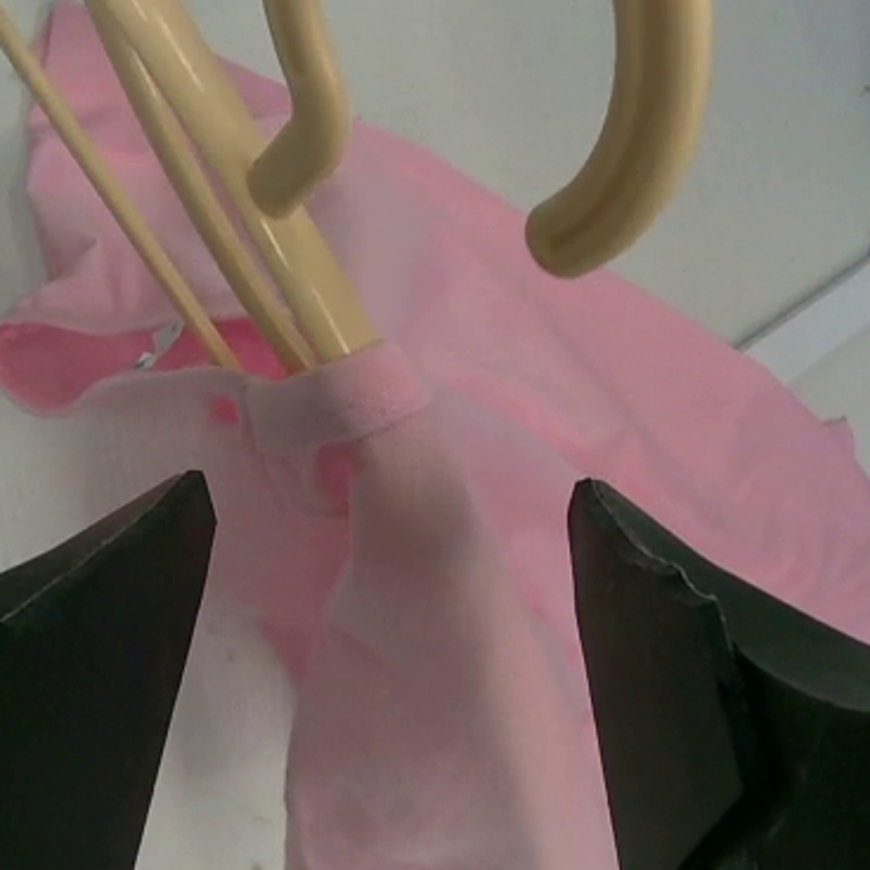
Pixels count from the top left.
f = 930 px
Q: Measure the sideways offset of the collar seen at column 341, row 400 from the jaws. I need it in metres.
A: left 0.008 meters
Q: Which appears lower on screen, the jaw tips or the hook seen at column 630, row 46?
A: the jaw tips
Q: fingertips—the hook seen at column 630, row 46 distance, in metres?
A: 0.083 meters
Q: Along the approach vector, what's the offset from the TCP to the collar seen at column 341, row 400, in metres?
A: 0.012 meters
